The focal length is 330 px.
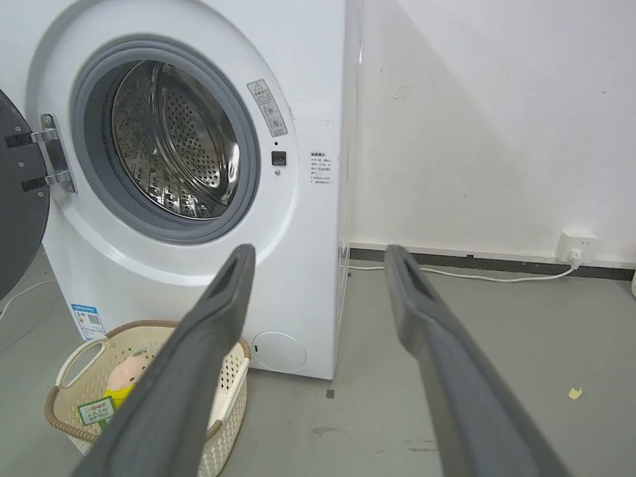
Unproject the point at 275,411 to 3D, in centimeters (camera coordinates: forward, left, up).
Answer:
(64.0, 8.4, -34.0)

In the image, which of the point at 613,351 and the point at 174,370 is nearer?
the point at 174,370

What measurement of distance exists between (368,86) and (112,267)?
2.528 ft

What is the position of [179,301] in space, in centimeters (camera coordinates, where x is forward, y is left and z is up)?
(63.8, 27.3, -12.3)

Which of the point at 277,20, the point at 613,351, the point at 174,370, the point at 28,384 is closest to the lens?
the point at 174,370

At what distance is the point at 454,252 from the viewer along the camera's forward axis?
3.504 feet

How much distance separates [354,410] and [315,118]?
546 millimetres

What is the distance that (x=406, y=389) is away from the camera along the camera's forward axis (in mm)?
687

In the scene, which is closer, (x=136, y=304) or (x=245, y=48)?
(x=245, y=48)

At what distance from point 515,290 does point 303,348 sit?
717 mm

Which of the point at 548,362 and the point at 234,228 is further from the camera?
the point at 548,362

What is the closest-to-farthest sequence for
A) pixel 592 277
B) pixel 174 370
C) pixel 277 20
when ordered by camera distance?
1. pixel 174 370
2. pixel 277 20
3. pixel 592 277

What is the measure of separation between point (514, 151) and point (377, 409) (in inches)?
30.12

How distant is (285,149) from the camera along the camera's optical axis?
0.486 metres

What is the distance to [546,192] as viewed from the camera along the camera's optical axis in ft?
3.089

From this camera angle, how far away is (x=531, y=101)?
843 mm

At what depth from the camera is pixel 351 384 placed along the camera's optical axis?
698mm

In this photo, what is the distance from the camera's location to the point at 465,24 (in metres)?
0.793

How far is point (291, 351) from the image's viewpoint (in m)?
0.650

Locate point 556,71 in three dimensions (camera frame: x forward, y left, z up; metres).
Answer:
(0.804, -0.598, 0.418)

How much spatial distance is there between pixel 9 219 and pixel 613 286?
150.4 cm

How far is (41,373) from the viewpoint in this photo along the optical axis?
71.1 centimetres

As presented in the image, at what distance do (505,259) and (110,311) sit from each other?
1.107 metres
